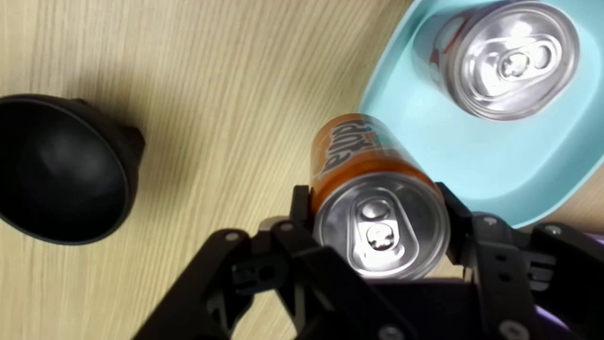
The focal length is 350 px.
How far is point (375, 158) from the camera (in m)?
0.137
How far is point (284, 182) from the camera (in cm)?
32.2
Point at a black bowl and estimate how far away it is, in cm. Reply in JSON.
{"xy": [62, 170], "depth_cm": 31.1}
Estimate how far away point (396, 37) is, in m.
0.251
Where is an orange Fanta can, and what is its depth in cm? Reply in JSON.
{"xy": [351, 146], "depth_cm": 15.7}
